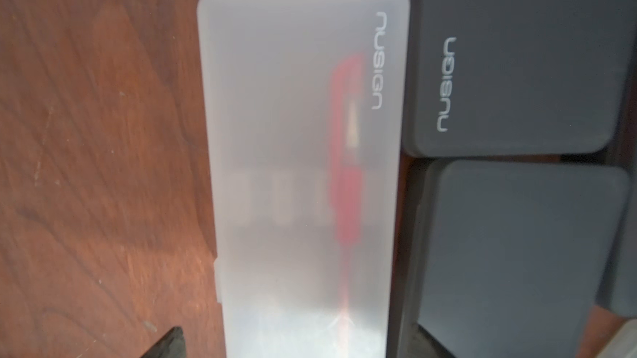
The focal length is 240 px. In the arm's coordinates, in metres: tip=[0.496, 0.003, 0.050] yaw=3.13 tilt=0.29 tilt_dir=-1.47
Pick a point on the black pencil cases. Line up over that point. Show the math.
Black pencil cases: at (511, 64)
Spot straight below the gripper: (298, 312)
Gap right in the picture ~ 0.073 m
Gap up in the picture ~ 0.092 m
Picture right, in the arm's axes = (cos(yaw), sin(yaw)) = (cos(3.13), sin(3.13)) = (-1.000, 0.012)
Picture up, in the arm's axes = (-sin(yaw), cos(yaw)) = (-0.012, -1.000)
Move = gap right * picture right + gap up * picture up = 0.073 * (-1.000, 0.012) + 0.092 * (-0.012, -1.000) = (-0.074, -0.091) m
New position = tip + move = (0.496, 0.003) + (-0.074, -0.091) = (0.422, -0.088) m
Length of the move = sqrt((-0.074)**2 + (-0.091)**2) = 0.117 m
Lined up before the move (within 0.02 m)? 0.117 >= 0.02, so no
